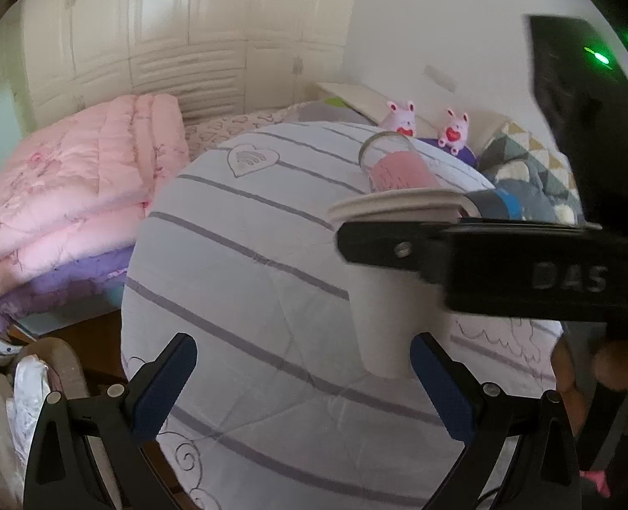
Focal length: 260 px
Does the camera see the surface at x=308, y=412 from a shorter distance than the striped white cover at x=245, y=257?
yep
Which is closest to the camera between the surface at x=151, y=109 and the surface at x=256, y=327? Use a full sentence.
Checking the surface at x=151, y=109 against the surface at x=256, y=327, the one with less depth is the surface at x=256, y=327.
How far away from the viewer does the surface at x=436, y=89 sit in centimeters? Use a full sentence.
In camera coordinates, the surface at x=436, y=89 has a depth of 110.8 cm.
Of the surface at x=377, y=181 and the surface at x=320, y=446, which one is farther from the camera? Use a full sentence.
Checking the surface at x=320, y=446 against the surface at x=377, y=181, the farther from the camera turns out to be the surface at x=377, y=181.
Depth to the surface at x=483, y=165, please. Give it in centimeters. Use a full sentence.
In camera coordinates, the surface at x=483, y=165 has a depth of 82.4 cm.
